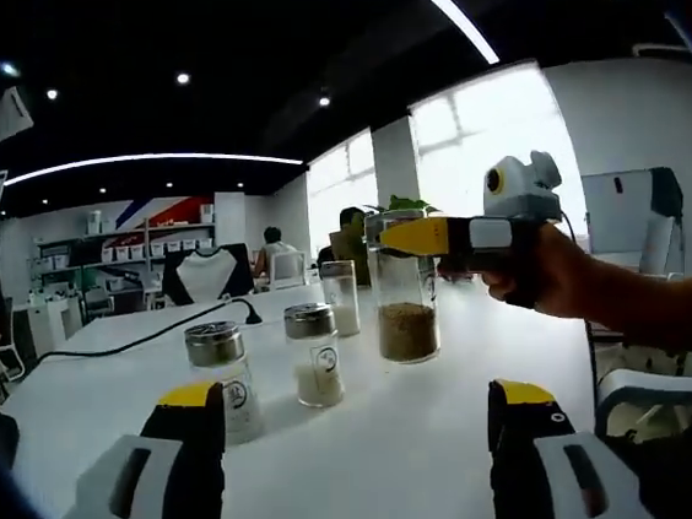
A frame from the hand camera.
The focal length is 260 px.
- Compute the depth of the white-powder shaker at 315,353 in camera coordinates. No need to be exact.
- 20 centimetres
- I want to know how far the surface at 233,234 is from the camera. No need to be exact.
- 479 centimetres
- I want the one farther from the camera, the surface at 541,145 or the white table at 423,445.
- The surface at 541,145
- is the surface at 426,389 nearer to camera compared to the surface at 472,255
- No
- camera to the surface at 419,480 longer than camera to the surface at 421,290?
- No
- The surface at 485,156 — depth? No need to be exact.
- 212 centimetres
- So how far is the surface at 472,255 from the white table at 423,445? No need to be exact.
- 14 centimetres
